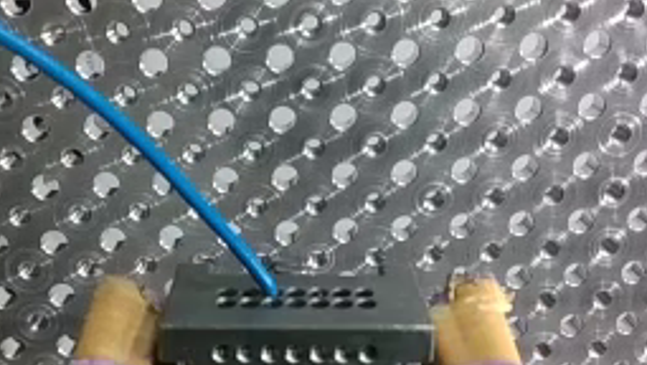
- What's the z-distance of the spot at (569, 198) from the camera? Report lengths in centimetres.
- 27 cm
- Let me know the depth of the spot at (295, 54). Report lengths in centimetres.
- 24 cm
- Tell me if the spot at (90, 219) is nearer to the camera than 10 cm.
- no
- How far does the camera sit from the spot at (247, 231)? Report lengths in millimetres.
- 262 mm
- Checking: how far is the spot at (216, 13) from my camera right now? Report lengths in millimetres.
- 239 mm
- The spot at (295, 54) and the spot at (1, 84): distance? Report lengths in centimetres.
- 9 cm
